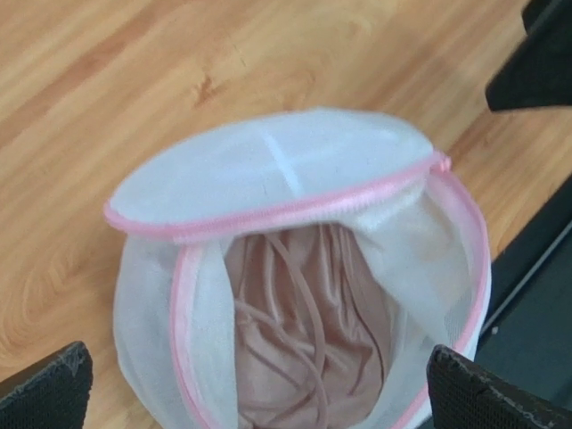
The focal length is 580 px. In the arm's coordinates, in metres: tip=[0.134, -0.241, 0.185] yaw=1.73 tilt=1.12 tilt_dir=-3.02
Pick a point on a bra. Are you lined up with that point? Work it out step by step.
Bra: pixel (306, 331)
Going straight down, the gripper lands at: (235, 392)
Gap right in the image ≈ 0.036 m
Gap up in the image ≈ 0.033 m
Image right, in the arm's axes = (cos(yaw), sin(yaw)) = (cos(1.73), sin(1.73)) = (-0.159, 0.987)
Image up, in the arm's axes = (-sin(yaw), cos(yaw)) = (-0.987, -0.159)
Move = gap right × image right + gap up × image up = 0.036 × (-0.159, 0.987) + 0.033 × (-0.987, -0.159) = (-0.038, 0.030) m
Goal = tip + move = (0.134, -0.241) + (-0.038, 0.030) = (0.096, -0.211) m
Distance to move = √((-0.038)² + 0.030²) = 0.048 m
Lined up (within 0.02 m)? 0.048 ≥ 0.02, so no
